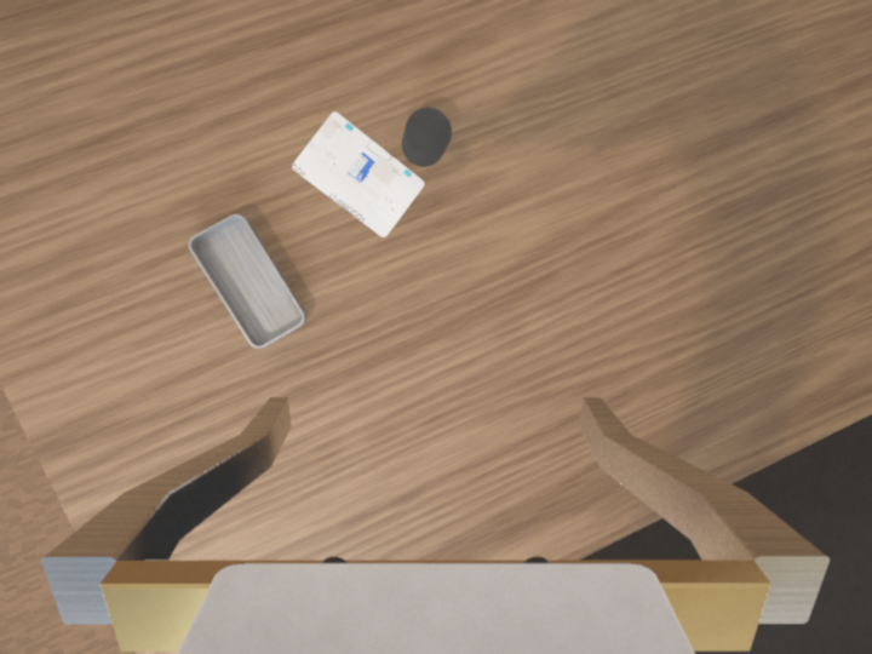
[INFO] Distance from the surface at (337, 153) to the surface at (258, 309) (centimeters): 13.1
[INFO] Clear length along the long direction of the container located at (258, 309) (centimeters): 8.7
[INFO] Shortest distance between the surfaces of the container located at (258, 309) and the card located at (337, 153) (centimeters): 5.0
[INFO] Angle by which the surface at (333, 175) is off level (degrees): 0
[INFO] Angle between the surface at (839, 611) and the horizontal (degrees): 90
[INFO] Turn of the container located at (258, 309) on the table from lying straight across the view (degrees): 60
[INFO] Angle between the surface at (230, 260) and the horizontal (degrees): 0
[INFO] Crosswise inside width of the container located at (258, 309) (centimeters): 4.0
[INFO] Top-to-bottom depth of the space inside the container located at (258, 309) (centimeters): 1.7
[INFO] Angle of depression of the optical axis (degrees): 81
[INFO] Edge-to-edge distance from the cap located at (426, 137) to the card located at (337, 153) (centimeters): 0.5
